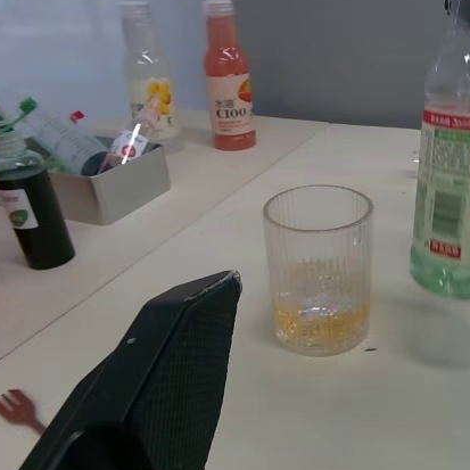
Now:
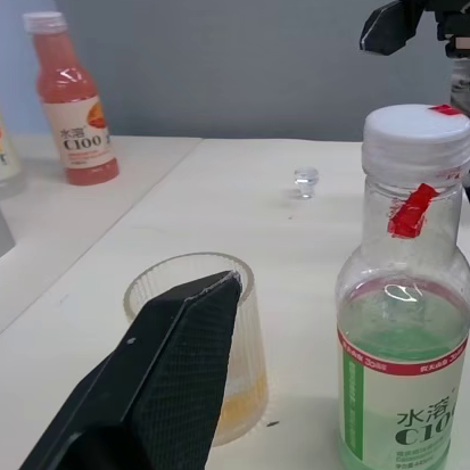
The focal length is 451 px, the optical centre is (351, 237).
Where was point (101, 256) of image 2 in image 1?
[236, 204]
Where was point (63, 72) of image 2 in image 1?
[224, 50]
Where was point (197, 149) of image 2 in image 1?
[324, 131]
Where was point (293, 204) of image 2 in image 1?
[407, 181]
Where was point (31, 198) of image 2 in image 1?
[185, 156]
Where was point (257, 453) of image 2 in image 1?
[353, 369]
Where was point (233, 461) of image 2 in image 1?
[332, 371]
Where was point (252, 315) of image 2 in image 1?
[365, 241]
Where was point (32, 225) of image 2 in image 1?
[184, 176]
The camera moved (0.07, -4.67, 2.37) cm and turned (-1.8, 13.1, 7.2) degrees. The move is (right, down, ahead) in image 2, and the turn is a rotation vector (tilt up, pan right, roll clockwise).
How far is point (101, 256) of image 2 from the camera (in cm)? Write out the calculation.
Match in image 1: (236, 204)
Lens distortion: small
Without the rotation = (236, 204) rotated by (1.8, -13.1, -7.2) degrees = (112, 209)
Shift in y = 209 − 256 = -47 px
Pixels from centre = 209 − 237 = -28 px
Depth = (focal length × move down − pixels from centre × move ahead) ÷ shift = (451 × (-4.67) − (-28) × 2.37) ÷ (-47) = (-2106.17 − (-66.36)) ÷ (-47) = -2039.81 ÷ (-47) = 43.4 cm
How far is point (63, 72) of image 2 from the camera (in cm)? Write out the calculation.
Match in image 1: (224, 50)
Lens distortion: too large to triangulate
Estimated depth ≈ 51.7 cm
